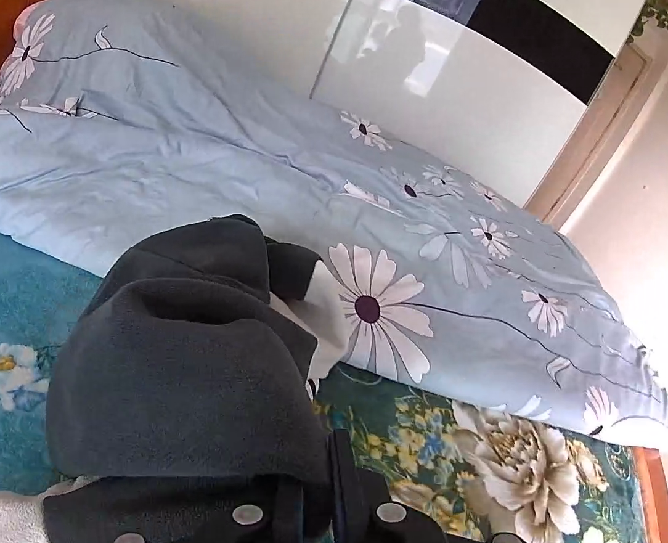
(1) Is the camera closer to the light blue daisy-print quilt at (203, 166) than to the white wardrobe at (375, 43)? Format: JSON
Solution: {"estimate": true}
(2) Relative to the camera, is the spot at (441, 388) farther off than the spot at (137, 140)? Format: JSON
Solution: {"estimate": false}
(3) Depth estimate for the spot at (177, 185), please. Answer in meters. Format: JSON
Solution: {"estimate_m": 0.537}
